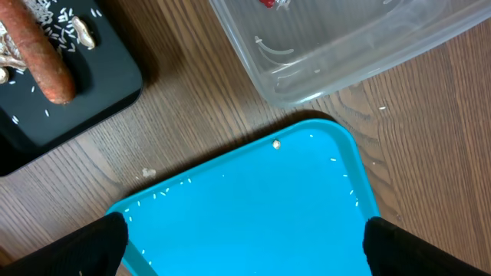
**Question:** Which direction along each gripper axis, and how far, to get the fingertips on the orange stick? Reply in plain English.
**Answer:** 17.4 centimeters left, 4.2 centimeters up and 15.3 centimeters forward from the fingertips.

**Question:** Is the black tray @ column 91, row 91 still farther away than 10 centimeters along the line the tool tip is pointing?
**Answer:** yes

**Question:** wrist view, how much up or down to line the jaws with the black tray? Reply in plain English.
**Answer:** Estimate: 0.6 centimeters up.

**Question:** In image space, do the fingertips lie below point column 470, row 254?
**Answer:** No.

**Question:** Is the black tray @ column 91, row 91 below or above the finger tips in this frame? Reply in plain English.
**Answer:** In the frame, the black tray @ column 91, row 91 is above the finger tips.

